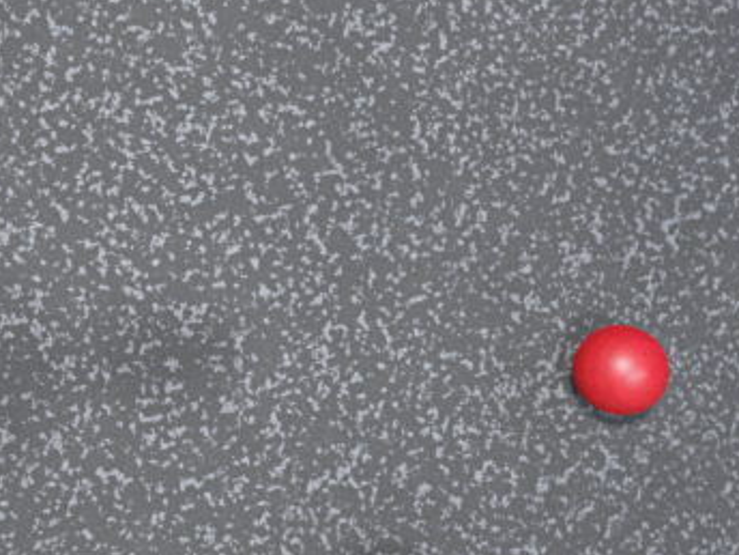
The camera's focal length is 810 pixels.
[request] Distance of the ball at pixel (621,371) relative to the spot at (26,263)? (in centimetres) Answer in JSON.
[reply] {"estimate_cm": 26.7}
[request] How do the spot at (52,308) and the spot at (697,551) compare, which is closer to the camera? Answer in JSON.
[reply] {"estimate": "spot at (52,308)"}
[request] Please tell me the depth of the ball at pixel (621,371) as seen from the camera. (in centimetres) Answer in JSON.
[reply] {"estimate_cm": 37.4}
